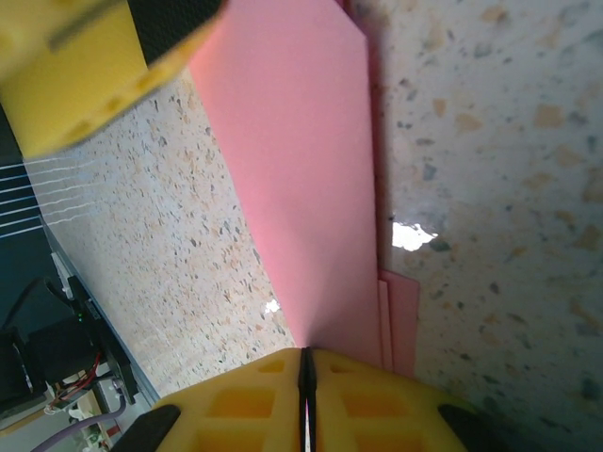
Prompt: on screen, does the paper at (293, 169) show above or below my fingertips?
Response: The paper at (293, 169) appears above the fingertips in the image.

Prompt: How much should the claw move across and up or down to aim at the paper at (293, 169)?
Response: Shift 0.3 cm left and 4.9 cm up.

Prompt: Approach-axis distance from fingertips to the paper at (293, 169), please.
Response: About 0.6 cm along the axis.

